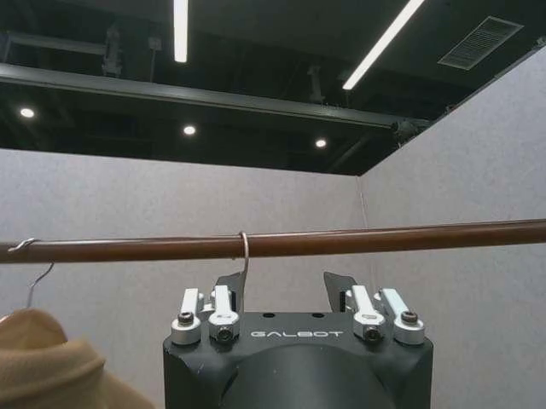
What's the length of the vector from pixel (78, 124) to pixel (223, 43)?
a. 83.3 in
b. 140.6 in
a. 83.3 in
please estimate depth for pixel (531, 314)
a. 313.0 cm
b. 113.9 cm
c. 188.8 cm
b. 113.9 cm
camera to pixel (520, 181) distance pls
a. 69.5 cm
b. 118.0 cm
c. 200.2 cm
b. 118.0 cm
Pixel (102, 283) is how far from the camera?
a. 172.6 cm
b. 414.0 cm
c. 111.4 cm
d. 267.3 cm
a. 172.6 cm
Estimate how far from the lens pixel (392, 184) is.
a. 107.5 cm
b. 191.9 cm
b. 191.9 cm
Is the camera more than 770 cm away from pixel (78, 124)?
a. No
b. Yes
a. No
